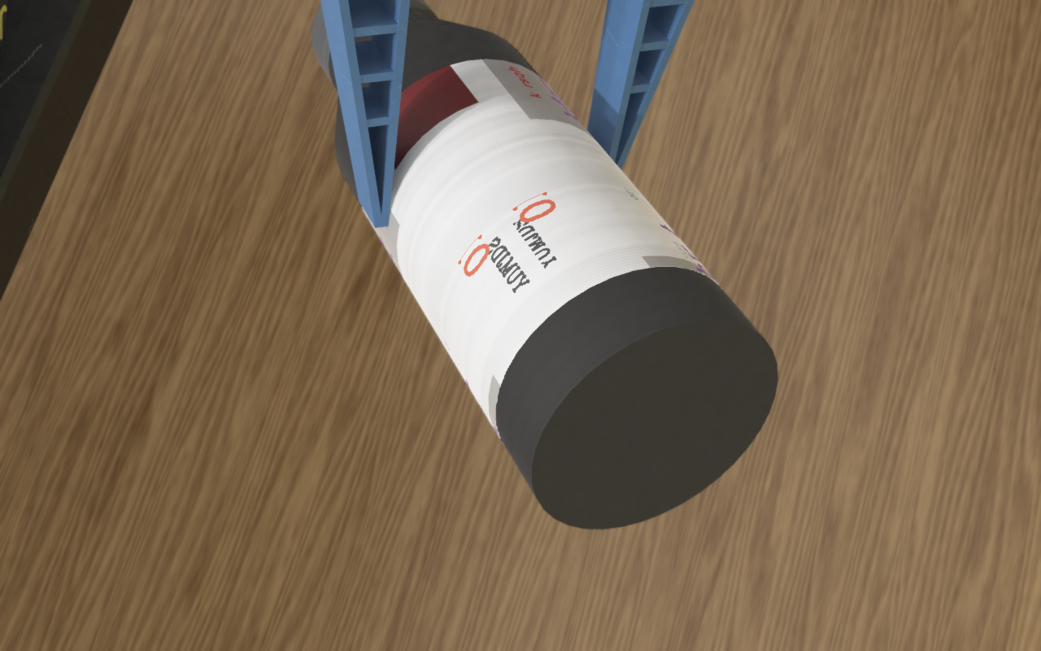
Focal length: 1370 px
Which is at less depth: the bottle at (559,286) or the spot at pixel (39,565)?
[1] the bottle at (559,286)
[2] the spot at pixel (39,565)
1
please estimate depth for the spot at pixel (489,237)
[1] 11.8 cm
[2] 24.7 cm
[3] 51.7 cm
2
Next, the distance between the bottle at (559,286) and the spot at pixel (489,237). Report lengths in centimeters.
2.1 cm
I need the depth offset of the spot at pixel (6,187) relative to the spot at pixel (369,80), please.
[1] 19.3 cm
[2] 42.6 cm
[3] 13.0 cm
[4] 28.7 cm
3
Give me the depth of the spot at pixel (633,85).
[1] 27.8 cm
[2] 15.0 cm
1
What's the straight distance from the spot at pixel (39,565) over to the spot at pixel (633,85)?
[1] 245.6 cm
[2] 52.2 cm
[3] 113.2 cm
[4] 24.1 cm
3
